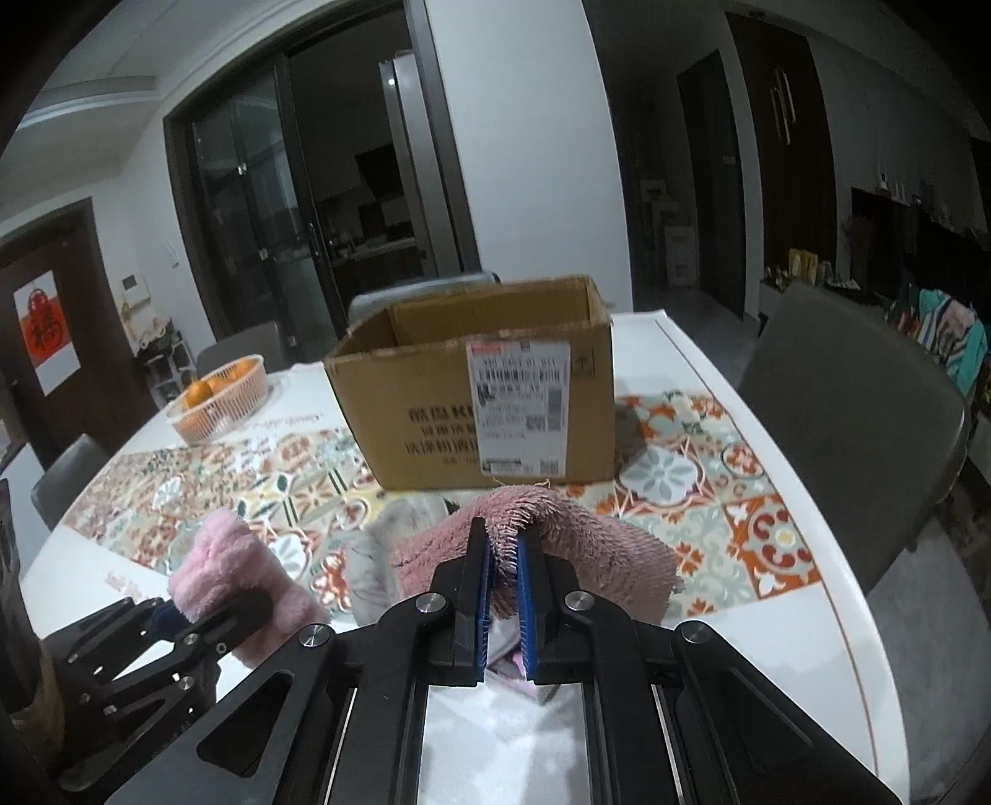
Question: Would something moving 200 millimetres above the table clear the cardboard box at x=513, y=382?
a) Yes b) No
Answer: a

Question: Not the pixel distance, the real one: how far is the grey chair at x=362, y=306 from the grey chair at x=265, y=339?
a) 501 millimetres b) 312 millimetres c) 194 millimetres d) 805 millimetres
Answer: b

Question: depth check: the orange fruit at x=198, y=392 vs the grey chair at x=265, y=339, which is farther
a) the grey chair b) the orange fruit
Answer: a

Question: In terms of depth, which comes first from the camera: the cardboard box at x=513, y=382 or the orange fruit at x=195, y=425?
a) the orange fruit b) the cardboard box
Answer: b

